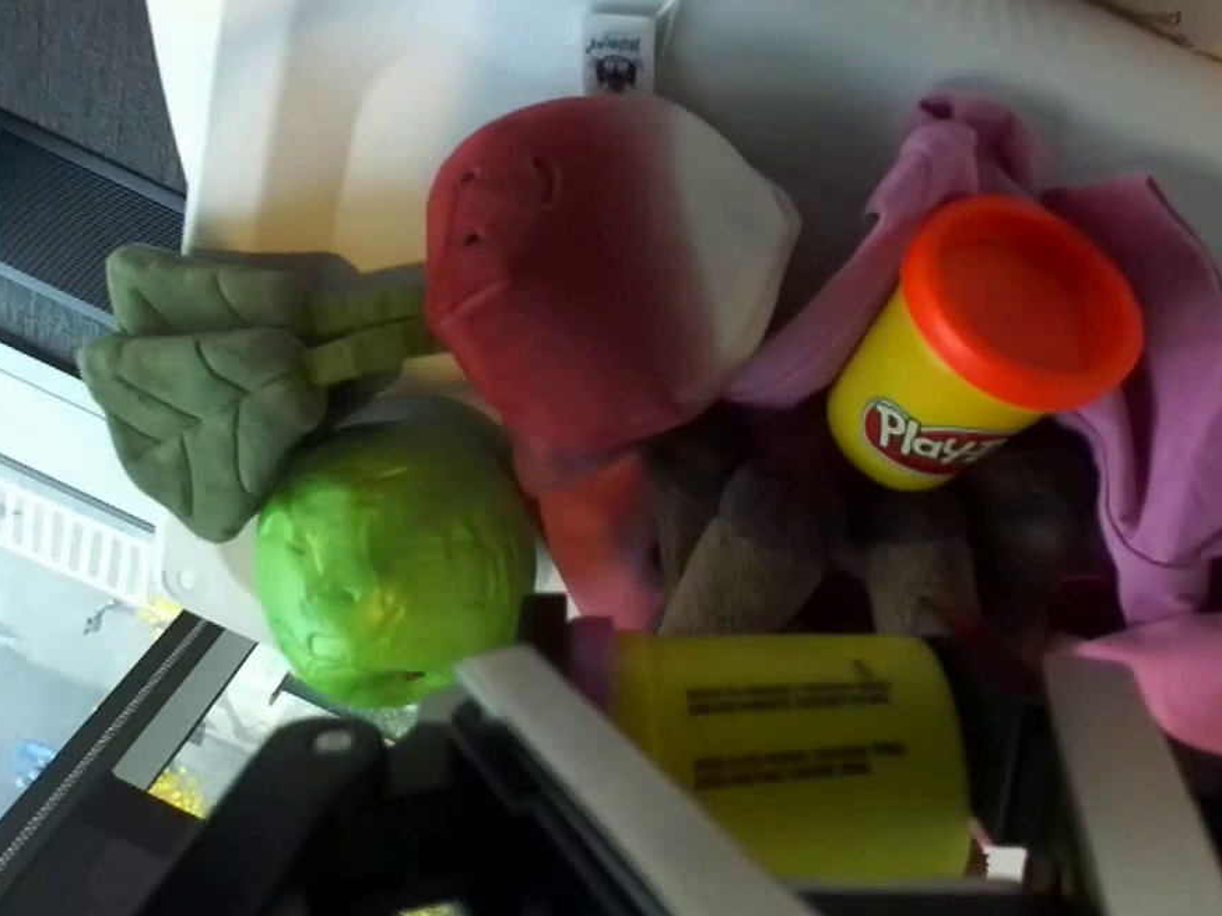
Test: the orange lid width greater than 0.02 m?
Yep.
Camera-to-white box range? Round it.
0.23 m.
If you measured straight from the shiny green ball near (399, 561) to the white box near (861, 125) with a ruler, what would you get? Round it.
0.15 m.
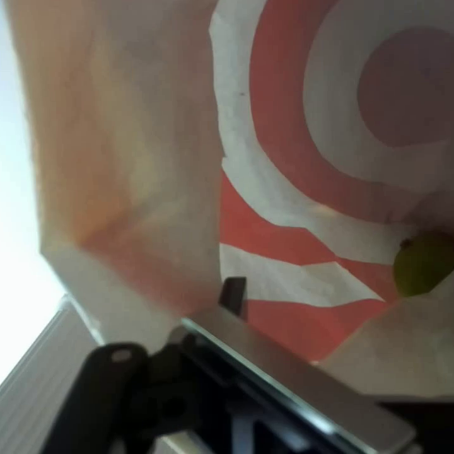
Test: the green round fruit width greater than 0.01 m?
Yep.
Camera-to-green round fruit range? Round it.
0.22 m.
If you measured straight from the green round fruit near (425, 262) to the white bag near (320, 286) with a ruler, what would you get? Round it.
0.06 m.
